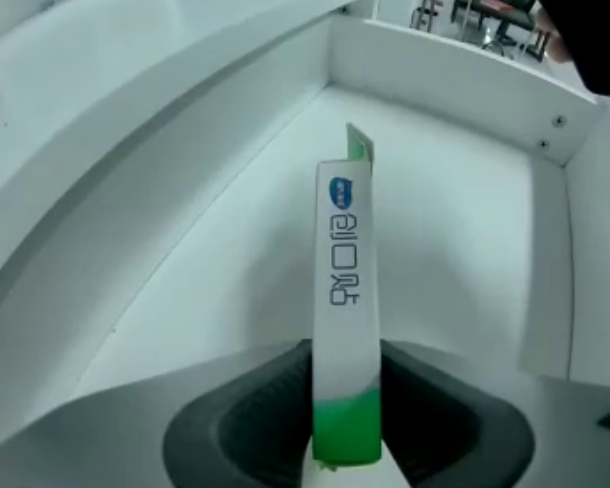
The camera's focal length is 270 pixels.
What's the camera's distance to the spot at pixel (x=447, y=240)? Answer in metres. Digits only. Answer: 0.179
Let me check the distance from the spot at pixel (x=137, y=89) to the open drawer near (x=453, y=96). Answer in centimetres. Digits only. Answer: 26.9
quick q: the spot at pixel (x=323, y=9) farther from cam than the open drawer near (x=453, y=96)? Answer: No.
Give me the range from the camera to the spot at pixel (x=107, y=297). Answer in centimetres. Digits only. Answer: 14.7
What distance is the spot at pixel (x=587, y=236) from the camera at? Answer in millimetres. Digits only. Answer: 150
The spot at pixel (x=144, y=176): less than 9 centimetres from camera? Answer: No.
